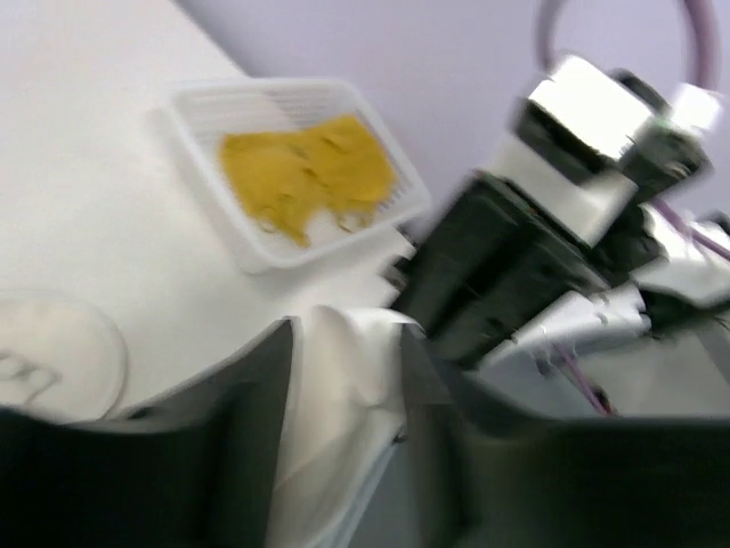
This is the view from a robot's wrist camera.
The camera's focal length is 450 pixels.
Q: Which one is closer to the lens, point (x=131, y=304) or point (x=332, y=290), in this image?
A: point (x=131, y=304)
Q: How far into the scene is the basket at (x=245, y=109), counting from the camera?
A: 62.8 cm
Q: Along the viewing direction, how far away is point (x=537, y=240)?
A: 19.0 cm
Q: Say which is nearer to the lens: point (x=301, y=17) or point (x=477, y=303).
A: point (x=477, y=303)
